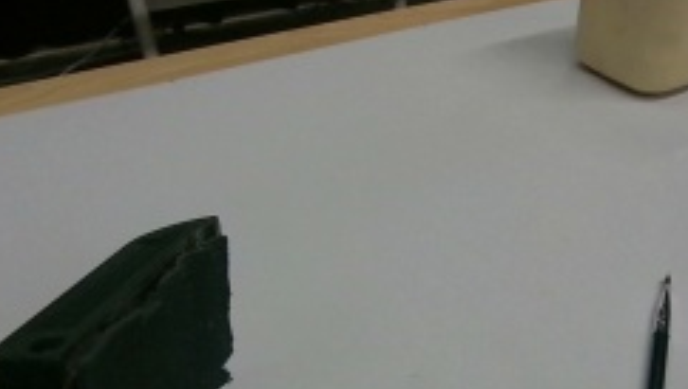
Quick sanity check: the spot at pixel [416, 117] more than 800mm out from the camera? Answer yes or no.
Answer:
no
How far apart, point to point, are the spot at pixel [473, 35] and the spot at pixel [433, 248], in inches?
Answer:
Straight line: 10.4in.
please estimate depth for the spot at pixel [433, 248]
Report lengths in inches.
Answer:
Roughly 10.7in.
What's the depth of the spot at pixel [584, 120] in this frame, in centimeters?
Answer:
36.1cm, roughly.
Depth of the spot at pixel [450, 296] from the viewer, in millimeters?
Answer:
Roughly 247mm.
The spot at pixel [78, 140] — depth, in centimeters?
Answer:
Close to 36.7cm.
